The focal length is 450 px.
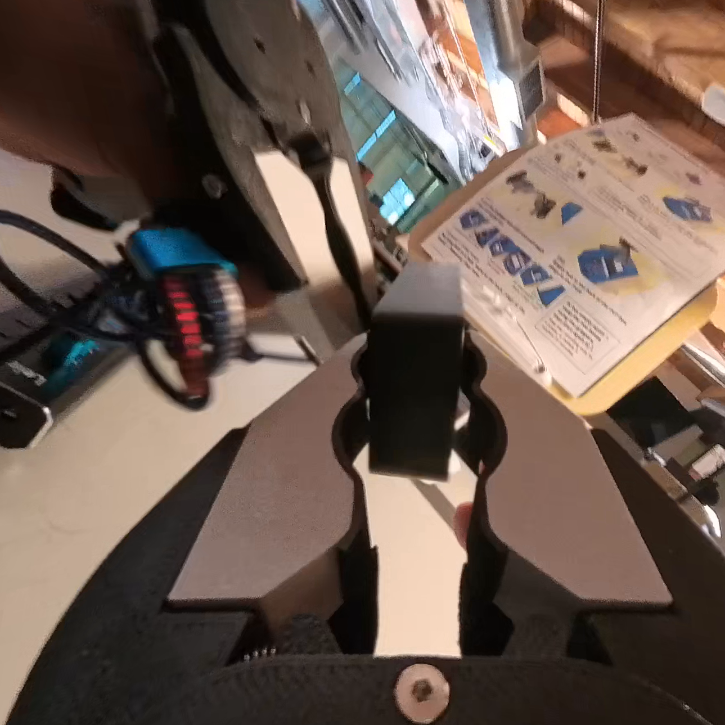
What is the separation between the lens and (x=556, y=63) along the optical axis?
4387 mm

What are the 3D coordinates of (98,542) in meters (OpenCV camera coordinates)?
(-0.100, 0.070, 0.188)

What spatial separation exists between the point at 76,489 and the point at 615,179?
2.087 feet

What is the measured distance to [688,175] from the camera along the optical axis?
589 millimetres

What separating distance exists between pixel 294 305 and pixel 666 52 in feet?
13.190

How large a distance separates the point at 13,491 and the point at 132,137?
0.439 feet

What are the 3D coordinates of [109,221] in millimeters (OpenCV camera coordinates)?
(-97, -55, 197)

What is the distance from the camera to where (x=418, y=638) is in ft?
0.860

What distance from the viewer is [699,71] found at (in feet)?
9.168

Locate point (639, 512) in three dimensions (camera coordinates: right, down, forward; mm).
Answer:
(48, 26, 71)

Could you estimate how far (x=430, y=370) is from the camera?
0.382ft

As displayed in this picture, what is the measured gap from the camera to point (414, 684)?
0.050 metres

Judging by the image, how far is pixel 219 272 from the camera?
0.456ft

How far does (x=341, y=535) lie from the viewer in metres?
0.073

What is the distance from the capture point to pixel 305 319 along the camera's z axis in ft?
0.538

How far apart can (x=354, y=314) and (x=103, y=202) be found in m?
0.100

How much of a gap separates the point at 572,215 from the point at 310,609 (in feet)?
1.914
